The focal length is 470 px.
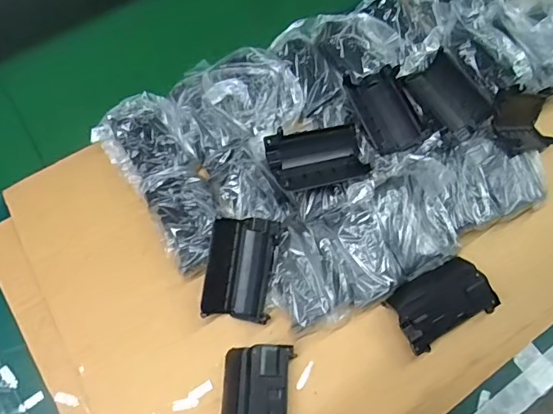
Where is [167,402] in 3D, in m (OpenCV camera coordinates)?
(-0.072, 0.131, 0.323)

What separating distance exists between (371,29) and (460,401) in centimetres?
30.4

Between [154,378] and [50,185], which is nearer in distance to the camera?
[154,378]

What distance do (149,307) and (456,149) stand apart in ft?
0.85

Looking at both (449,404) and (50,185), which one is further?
(50,185)

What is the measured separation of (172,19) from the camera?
0.48 meters

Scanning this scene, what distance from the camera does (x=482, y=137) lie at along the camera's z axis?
0.36m

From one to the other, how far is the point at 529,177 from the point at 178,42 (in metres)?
0.34

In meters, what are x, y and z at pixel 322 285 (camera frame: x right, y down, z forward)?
(0.032, 0.054, 0.323)

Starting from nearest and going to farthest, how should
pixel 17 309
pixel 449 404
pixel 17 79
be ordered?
pixel 449 404, pixel 17 309, pixel 17 79

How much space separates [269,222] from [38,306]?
17.6 centimetres

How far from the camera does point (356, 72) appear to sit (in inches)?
15.42

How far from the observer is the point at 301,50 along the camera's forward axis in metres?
0.40

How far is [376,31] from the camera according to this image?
402 mm

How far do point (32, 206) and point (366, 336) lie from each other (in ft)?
0.90

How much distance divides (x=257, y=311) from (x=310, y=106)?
170mm

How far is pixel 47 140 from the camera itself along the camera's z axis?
0.43m

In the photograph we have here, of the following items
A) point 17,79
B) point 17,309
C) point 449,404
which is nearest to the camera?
point 449,404

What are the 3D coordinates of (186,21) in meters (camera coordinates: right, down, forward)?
(-0.087, -0.182, 0.473)

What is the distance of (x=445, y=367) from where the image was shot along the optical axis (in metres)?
0.32

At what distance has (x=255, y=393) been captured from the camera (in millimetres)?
302

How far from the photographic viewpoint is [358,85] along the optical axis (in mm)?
386

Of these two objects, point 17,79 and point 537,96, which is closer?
point 537,96
